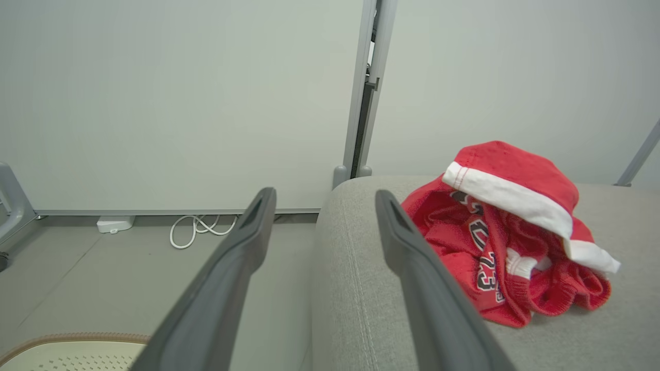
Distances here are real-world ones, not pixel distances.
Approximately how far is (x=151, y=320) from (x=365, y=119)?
0.72 metres

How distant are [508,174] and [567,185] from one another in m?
0.06

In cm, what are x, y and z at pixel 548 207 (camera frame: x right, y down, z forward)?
(18.5, 2.1, 20.3)

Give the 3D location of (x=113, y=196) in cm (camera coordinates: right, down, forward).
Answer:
(-62.8, 3.7, 71.6)

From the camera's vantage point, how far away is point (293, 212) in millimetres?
831

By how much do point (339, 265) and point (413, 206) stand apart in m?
0.12

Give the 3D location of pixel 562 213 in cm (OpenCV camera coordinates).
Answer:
(19.5, 2.5, 20.0)

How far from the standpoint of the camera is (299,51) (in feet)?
1.94

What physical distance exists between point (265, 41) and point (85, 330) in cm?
74.9

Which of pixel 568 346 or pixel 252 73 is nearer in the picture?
pixel 568 346

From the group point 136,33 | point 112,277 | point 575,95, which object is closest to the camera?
point 136,33

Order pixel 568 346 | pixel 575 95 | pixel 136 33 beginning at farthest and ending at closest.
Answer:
pixel 575 95
pixel 136 33
pixel 568 346

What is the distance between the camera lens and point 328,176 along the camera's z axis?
0.78 meters

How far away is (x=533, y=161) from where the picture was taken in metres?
0.23

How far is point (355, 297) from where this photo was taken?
0.28 meters

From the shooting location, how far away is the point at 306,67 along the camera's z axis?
61.2cm

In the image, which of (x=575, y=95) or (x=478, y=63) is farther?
(x=575, y=95)

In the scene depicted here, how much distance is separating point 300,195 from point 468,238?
59.3 centimetres

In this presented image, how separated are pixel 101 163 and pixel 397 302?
2.687 feet

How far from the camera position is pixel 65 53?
524 mm

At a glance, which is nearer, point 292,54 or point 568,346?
point 568,346

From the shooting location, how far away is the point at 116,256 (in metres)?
0.69

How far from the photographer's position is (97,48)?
0.53m
